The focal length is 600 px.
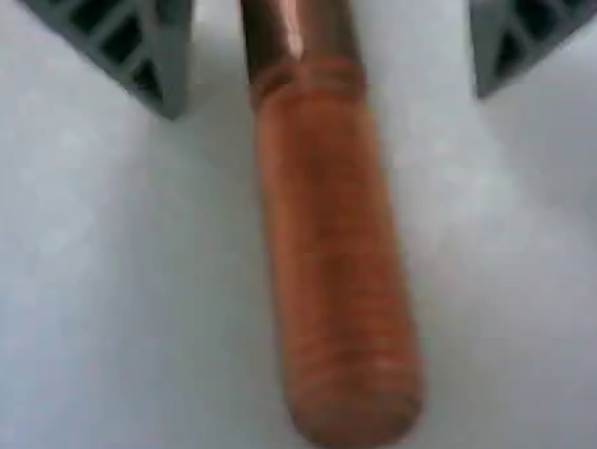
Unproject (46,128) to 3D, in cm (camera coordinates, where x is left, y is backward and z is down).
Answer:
(4.5, -10.4, -1.7)

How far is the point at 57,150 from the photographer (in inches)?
4.11

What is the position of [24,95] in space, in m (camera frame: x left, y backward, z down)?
(0.049, -0.103, -0.023)

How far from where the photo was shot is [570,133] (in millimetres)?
105

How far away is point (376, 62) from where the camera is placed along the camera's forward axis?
0.331 feet

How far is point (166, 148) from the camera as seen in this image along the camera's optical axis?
105 millimetres

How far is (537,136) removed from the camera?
105mm

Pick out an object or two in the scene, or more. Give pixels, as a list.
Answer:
- bolt (332, 277)

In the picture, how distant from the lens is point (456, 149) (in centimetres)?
10.4

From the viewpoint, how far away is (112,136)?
0.344 feet

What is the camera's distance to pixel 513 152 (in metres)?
0.10
